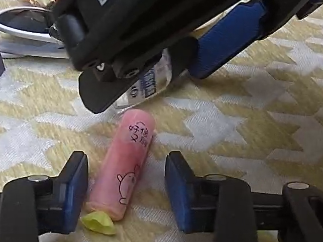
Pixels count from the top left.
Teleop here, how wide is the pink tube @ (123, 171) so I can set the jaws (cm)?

1.7 cm.

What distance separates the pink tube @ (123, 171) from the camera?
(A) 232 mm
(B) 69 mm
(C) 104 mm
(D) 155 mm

D

